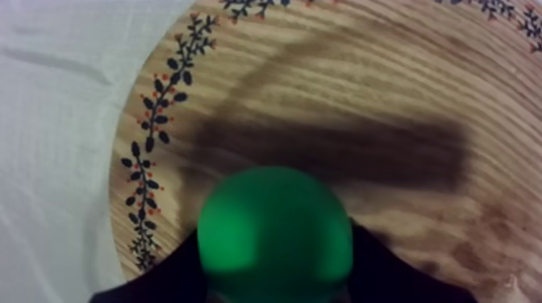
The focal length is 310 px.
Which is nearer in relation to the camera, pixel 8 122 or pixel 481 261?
pixel 481 261

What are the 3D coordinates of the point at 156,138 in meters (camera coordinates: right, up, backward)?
(-0.068, 0.009, -0.177)

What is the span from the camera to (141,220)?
0.611 ft

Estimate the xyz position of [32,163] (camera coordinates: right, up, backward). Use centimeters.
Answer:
(-22.0, -0.8, -22.6)

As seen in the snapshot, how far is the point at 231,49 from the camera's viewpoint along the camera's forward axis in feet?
0.526

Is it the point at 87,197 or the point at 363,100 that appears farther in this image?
the point at 87,197

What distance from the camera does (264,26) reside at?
15.5 cm

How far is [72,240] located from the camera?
0.226m

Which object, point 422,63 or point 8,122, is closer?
point 422,63

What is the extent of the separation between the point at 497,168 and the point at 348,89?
0.313 ft

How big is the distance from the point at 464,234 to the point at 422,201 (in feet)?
0.115

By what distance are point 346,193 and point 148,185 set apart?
117 millimetres

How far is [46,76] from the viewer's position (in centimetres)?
20.5

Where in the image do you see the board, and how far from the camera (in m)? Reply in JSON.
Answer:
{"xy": [364, 97], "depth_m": 0.150}

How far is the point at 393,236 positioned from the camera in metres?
0.156

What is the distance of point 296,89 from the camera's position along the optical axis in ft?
0.514

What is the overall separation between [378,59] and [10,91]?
322mm

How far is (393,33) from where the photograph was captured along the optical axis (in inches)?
5.54

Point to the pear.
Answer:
[274,234]
